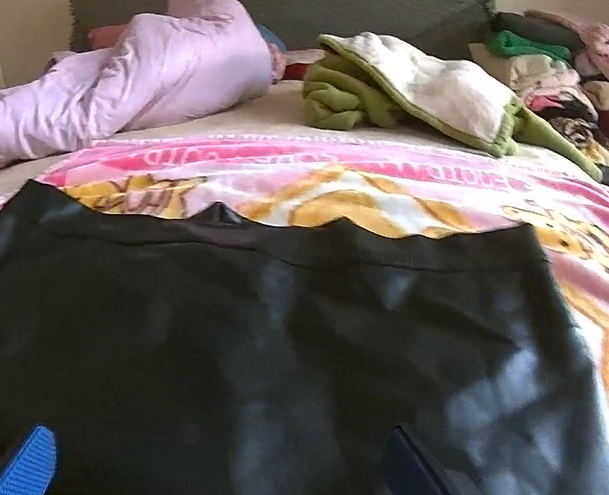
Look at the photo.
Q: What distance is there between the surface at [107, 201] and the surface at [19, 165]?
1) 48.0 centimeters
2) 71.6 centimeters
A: 1
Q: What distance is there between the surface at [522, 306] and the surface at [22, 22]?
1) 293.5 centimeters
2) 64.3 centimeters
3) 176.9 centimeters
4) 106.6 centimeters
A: 1
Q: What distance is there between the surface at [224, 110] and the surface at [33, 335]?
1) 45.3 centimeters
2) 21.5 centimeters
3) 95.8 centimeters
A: 3
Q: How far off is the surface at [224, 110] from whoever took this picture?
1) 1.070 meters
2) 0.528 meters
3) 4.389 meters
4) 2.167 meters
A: 1
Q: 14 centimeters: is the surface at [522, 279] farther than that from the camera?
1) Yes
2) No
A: 1
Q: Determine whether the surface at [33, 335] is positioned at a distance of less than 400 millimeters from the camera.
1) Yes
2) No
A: 1
